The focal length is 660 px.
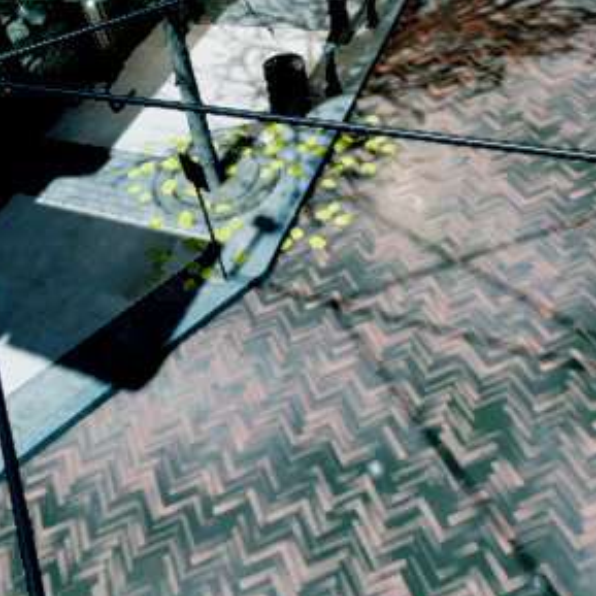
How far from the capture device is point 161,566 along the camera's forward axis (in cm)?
638

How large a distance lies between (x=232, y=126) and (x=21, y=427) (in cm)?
532

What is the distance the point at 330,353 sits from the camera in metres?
7.52

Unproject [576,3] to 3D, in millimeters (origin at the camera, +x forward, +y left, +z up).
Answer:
(11005, -4553, 4934)

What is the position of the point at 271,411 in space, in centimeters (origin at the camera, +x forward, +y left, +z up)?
(718, 33, -113)

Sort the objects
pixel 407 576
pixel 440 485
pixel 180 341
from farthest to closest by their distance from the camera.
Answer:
pixel 180 341
pixel 440 485
pixel 407 576

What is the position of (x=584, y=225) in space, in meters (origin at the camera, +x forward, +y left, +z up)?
(8.19, -3.28, 0.91)

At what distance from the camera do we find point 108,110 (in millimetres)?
10671

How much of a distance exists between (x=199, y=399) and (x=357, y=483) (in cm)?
187

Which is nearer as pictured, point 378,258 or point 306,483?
point 306,483

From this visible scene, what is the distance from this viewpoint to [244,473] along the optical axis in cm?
682

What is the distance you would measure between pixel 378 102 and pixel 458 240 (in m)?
3.01

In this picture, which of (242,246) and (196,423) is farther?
(242,246)

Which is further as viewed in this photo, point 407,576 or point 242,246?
point 242,246

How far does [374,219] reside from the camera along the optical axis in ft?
28.3

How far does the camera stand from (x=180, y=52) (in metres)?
7.40

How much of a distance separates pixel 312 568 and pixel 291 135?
5.83m

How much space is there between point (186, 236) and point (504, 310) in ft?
12.9

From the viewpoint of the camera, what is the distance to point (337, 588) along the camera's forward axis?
6.15 metres

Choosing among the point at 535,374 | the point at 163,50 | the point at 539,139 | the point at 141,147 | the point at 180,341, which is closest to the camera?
the point at 535,374

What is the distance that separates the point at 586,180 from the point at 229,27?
268 inches

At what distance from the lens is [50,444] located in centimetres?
720

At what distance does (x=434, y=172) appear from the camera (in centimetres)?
902
